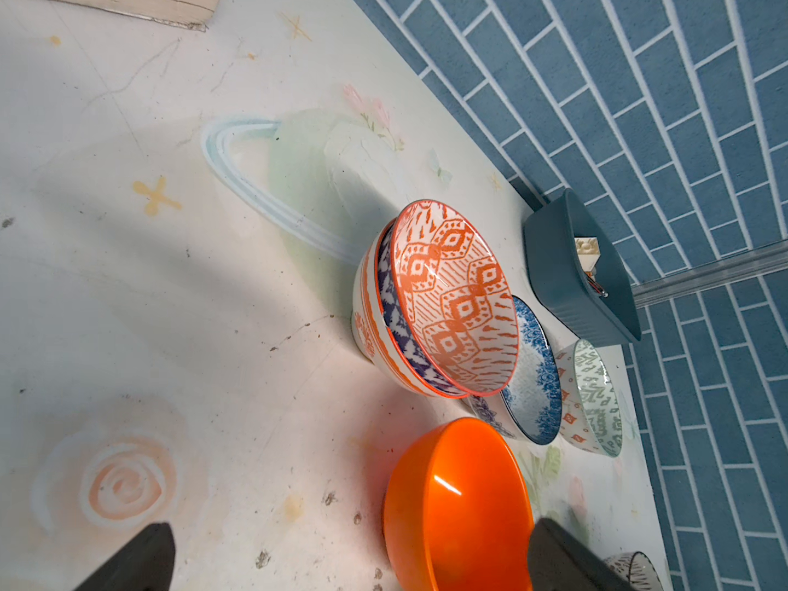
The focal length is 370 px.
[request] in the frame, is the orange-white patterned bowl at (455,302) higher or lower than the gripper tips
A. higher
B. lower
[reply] A
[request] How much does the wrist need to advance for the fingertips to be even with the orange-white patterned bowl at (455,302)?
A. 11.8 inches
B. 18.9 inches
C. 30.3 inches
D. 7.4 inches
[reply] D
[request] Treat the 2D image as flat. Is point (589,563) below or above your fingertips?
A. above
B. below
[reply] B
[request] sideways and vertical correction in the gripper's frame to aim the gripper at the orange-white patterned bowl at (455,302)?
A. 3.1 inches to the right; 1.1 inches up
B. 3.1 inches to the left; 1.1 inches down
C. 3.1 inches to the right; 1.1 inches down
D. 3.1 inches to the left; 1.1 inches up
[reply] C
